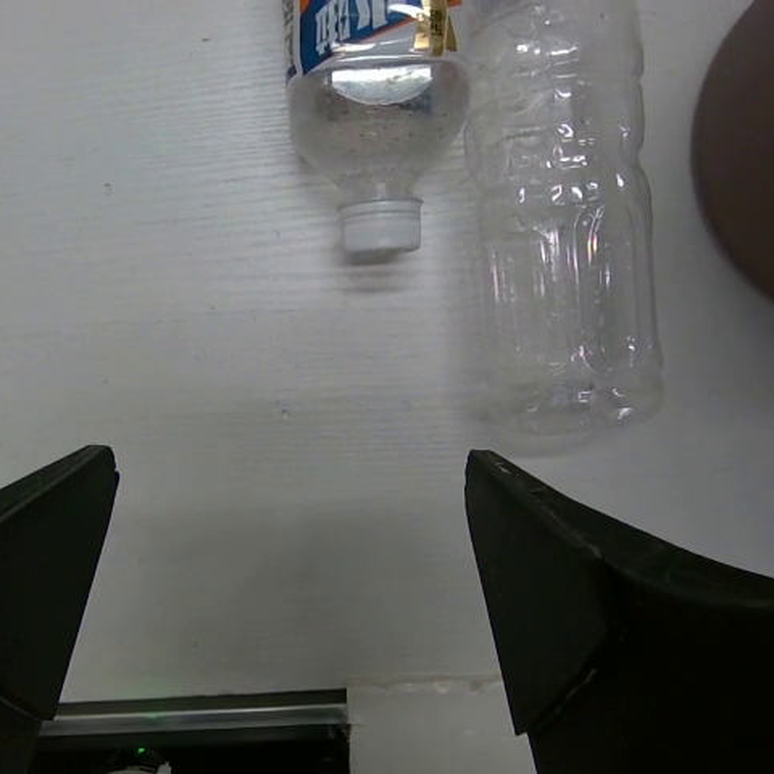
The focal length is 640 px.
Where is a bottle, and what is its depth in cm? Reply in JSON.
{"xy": [376, 76], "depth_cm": 20.5}
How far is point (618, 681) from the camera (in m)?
0.075
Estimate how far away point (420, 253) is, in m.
0.274
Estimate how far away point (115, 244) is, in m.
0.277
